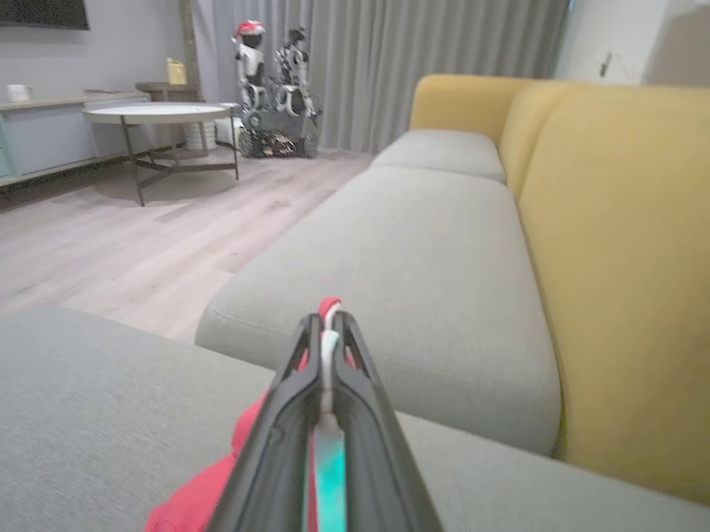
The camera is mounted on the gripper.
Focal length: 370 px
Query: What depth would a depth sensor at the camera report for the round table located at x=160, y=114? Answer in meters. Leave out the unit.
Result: 1.80
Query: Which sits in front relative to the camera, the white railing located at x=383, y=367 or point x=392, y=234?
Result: no white railing in view
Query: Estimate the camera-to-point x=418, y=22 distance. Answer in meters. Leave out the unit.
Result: 3.15
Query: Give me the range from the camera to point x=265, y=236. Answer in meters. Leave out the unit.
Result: 1.67
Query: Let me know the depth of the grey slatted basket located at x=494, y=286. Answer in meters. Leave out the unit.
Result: can't see any grey slatted basket
